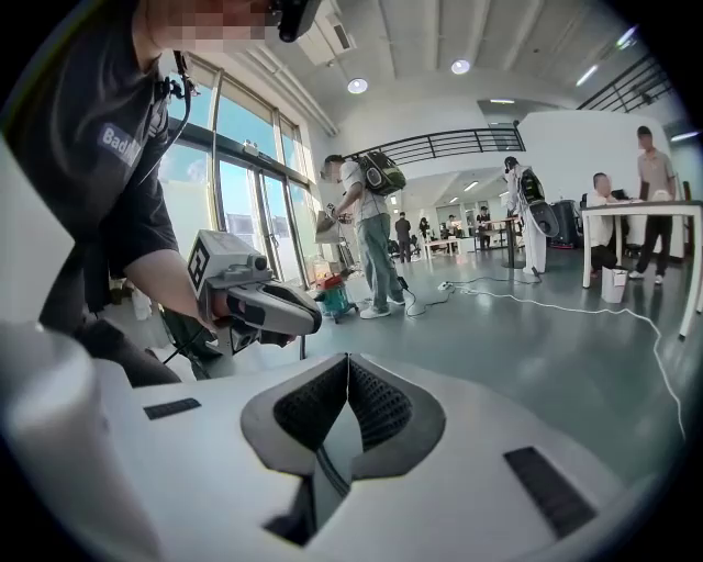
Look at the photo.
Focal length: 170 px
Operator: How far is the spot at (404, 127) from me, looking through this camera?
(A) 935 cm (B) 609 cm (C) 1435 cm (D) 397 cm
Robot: D
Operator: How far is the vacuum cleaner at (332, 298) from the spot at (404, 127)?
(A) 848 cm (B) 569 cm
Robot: B
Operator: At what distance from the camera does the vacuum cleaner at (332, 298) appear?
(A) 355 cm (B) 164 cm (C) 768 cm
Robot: B
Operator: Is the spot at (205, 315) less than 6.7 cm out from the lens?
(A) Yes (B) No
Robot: B
